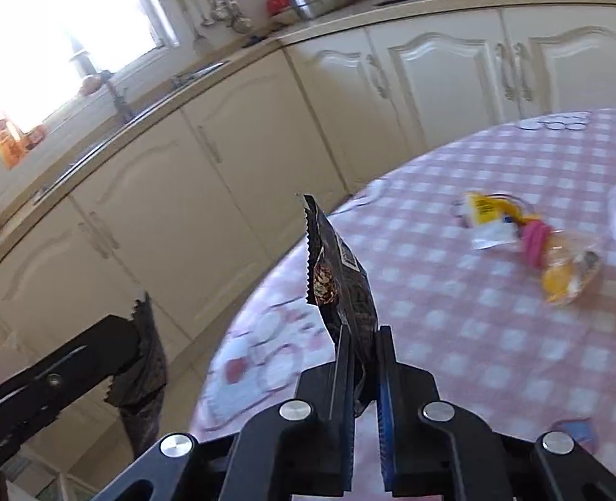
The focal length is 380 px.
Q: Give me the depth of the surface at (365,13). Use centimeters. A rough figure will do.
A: About 87 cm.
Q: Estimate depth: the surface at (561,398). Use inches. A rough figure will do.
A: About 6 in.
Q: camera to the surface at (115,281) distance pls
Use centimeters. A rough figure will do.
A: About 109 cm.
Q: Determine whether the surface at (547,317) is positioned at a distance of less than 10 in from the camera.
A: Yes.
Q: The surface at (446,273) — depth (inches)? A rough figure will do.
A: About 9 in.
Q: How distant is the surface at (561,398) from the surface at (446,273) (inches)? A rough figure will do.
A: About 4 in.
